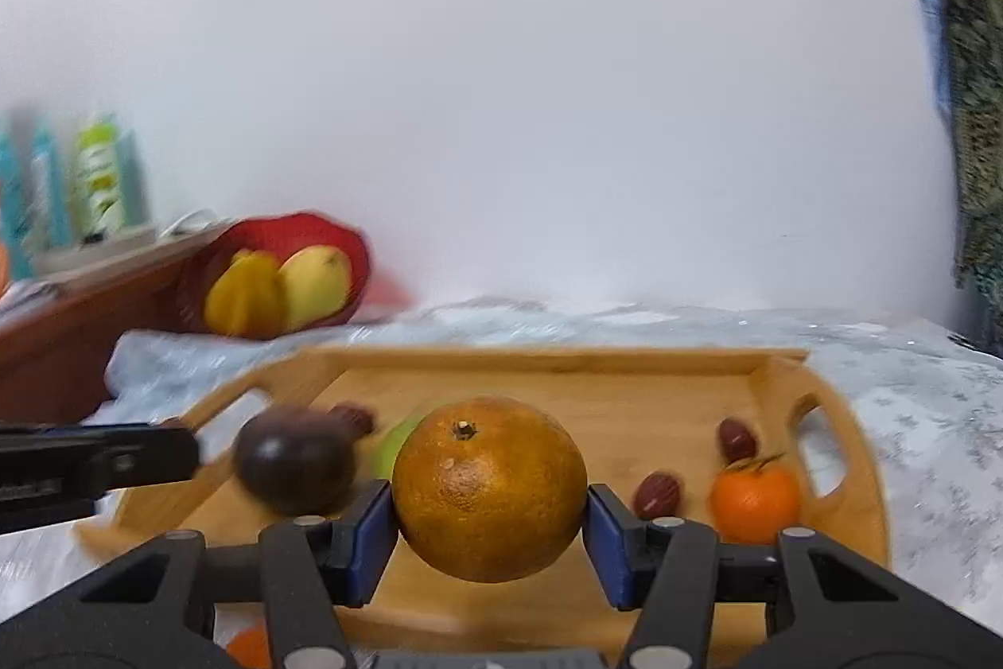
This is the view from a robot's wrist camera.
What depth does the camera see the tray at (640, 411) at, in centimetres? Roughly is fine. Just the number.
35
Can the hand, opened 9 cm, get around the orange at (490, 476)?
yes
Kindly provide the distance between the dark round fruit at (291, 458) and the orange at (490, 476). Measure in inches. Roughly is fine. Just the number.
7
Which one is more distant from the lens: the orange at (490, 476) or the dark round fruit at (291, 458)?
dark round fruit
